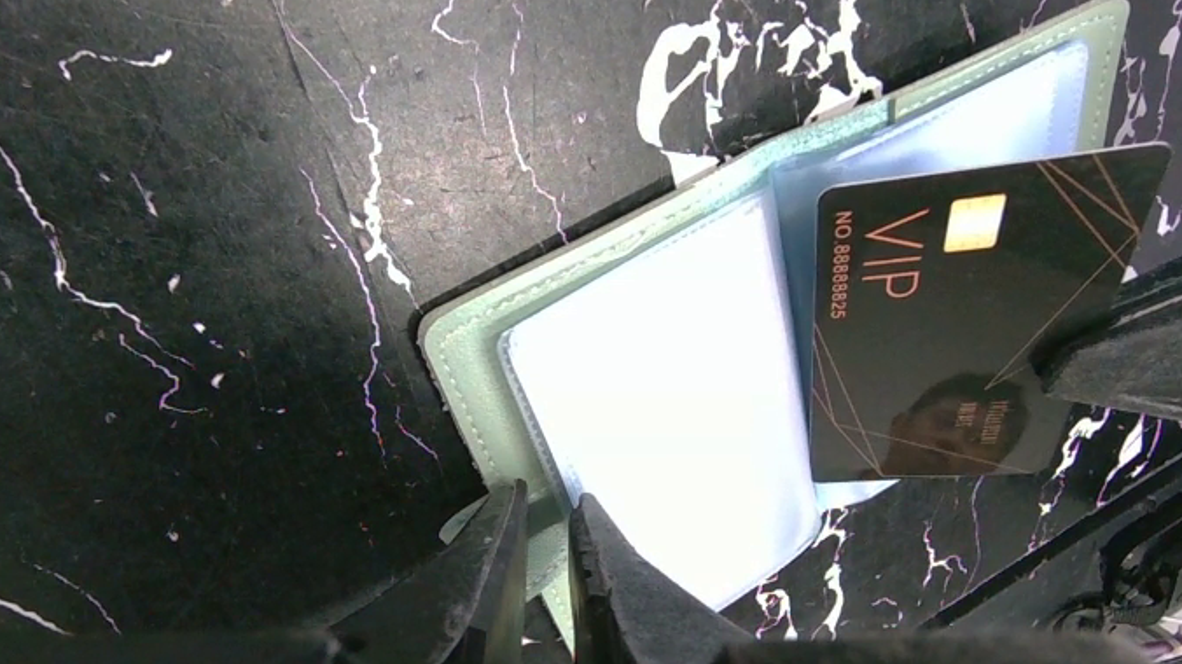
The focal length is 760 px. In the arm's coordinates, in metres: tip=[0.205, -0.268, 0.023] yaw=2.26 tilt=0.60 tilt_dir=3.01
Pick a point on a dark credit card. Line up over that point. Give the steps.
Dark credit card: pixel (973, 257)
Going straight down, the gripper lands at: (536, 494)
Offset right in the image ≈ 0.076 m
Offset up in the image ≈ 0.046 m
Image right, in the arm's axes = (cos(yaw), sin(yaw)) = (cos(2.26), sin(2.26)) = (-0.636, 0.772)
Image up, in the arm's axes = (-sin(yaw), cos(yaw)) = (-0.772, -0.636)
Move = offset right × image right + offset up × image up = 0.076 × (-0.636, 0.772) + 0.046 × (-0.772, -0.636) = (-0.084, 0.029) m
New position = tip + move = (0.205, -0.268) + (-0.084, 0.029) = (0.121, -0.239) m
Length of the move = √((-0.084)² + 0.029²) = 0.089 m
Lined up before the move (within 0.02 m)? 0.089 ≥ 0.02, so no
